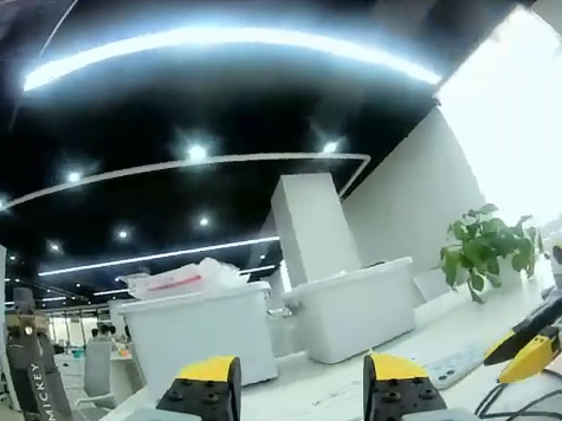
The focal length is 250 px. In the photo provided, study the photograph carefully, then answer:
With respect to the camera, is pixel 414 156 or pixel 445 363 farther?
pixel 414 156

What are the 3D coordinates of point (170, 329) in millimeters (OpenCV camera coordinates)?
(-290, 294, 543)

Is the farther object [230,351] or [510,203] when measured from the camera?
[510,203]

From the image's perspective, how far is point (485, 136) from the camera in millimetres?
1845

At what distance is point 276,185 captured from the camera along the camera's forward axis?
3.940m

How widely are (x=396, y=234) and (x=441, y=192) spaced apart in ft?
3.402

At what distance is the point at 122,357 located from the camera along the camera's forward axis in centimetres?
177.0

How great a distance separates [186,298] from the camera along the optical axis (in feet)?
1.867

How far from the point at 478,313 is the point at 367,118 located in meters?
2.908

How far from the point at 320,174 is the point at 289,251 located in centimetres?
119.1

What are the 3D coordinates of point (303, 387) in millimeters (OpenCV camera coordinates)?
(43, 394, 455)

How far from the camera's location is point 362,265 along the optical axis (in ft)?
13.818

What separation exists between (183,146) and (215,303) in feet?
8.713

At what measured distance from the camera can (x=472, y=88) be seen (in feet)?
6.090

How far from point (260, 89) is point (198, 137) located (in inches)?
36.98

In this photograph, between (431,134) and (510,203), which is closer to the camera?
(510,203)

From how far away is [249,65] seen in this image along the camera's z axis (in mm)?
2096

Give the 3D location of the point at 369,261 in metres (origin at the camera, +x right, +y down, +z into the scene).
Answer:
(1.518, 0.869, 4.021)

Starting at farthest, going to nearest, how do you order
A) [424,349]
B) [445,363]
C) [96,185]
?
[96,185] > [424,349] > [445,363]

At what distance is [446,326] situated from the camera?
530 mm

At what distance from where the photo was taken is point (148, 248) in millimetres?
4654

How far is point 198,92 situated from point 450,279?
254.3 cm

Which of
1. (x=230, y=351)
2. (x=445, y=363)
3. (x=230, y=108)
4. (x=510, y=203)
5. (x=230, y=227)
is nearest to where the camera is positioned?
(x=445, y=363)
